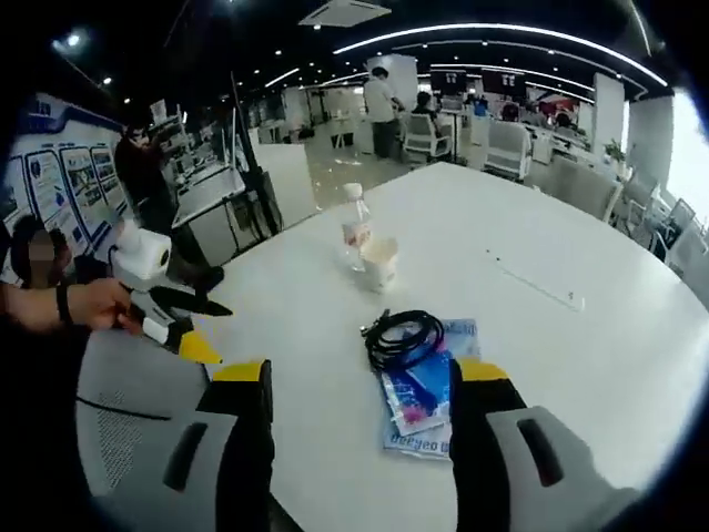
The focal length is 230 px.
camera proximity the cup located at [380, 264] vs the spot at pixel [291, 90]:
The cup located at [380, 264]
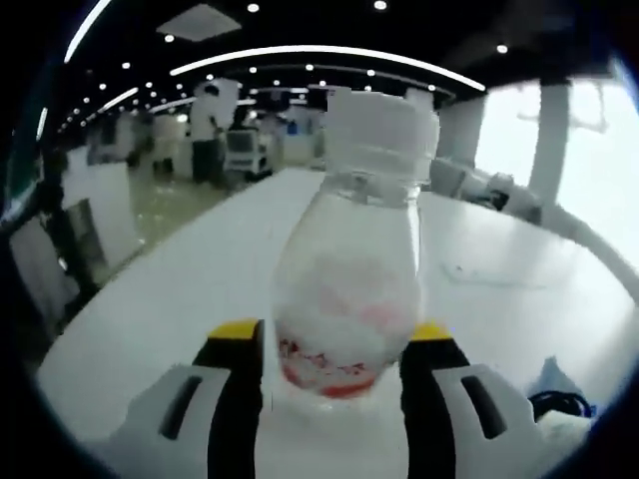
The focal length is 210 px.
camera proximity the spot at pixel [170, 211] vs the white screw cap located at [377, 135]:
The white screw cap located at [377, 135]
